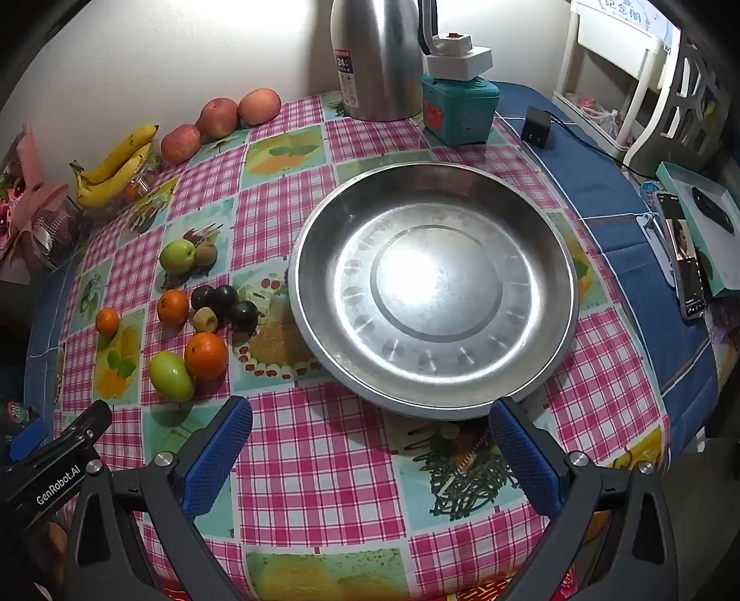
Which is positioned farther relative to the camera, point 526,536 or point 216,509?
point 216,509

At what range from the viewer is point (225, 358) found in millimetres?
214

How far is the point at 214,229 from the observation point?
289 mm

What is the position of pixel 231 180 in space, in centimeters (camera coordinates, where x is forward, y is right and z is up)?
(31.8, -18.6, 18.7)

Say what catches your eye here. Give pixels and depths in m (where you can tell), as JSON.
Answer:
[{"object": "teal box", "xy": [459, 108], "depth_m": 0.246}, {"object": "phone", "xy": [684, 258]}, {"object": "empty steel plate", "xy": [546, 287], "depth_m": 0.211}]

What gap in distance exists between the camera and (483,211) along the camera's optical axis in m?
0.25

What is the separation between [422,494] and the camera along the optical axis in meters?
0.16

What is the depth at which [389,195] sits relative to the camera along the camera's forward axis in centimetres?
26.1

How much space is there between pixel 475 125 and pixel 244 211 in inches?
11.74

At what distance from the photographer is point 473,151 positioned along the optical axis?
0.30m

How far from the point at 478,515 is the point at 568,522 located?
0.15 meters

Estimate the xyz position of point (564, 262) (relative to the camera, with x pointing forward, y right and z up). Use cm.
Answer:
(19.5, 16.5, 4.7)

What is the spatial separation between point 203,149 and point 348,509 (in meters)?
0.56

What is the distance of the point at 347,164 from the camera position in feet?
0.99

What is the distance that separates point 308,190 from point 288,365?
197 mm

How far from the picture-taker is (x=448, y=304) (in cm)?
22.5

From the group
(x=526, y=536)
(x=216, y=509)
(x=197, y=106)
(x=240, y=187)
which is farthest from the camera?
(x=197, y=106)

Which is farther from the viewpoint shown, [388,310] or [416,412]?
[388,310]
